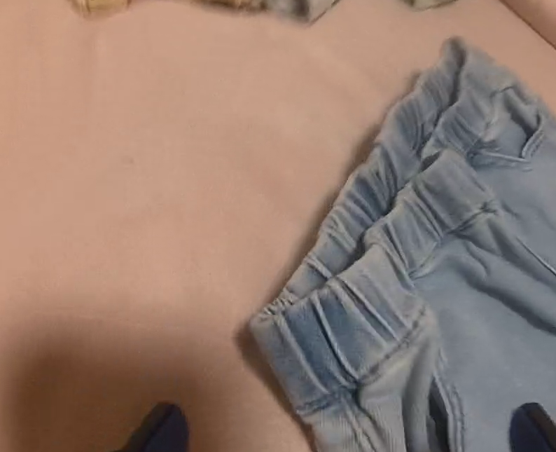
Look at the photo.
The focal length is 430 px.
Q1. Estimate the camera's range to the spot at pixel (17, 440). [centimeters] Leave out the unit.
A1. 11.3

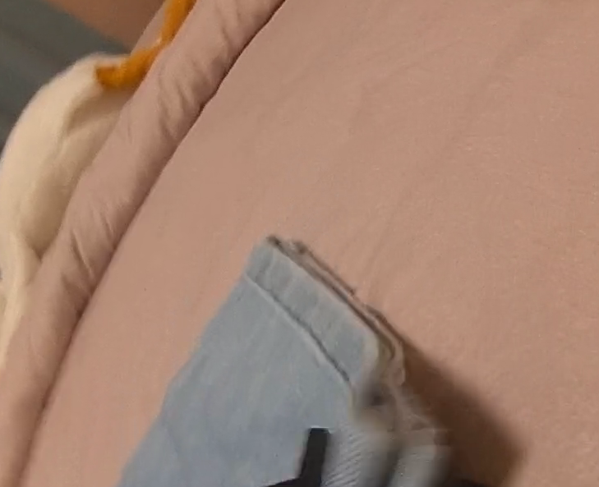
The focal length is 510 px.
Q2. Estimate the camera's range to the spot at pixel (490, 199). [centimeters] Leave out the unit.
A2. 12.2

